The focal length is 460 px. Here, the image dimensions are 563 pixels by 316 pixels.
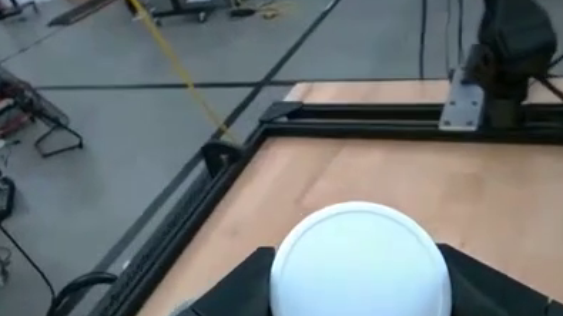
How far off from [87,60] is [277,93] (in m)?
2.355

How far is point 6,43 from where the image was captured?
5.284 metres

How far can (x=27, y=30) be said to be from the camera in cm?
553.8

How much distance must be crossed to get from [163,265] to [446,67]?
241.5 centimetres

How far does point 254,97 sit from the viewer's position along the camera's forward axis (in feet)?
9.517

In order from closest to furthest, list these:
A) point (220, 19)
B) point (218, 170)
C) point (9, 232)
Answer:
point (218, 170) < point (9, 232) < point (220, 19)

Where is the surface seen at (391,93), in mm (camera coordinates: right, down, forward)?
(185, -108, 773)

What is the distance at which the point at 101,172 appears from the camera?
2658 mm

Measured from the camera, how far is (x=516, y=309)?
68 millimetres

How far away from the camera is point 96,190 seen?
251.8 cm

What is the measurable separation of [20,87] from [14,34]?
2972mm

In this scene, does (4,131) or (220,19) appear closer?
(4,131)

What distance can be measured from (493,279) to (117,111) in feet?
11.279

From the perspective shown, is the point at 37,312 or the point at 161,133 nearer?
the point at 37,312

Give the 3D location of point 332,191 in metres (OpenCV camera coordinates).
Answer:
(0.070, 0.046, 0.620)

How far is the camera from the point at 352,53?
10.007 feet

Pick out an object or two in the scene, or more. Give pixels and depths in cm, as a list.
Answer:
- tabletop (530, 205): 50.7 cm

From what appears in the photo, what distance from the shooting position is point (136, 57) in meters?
4.113
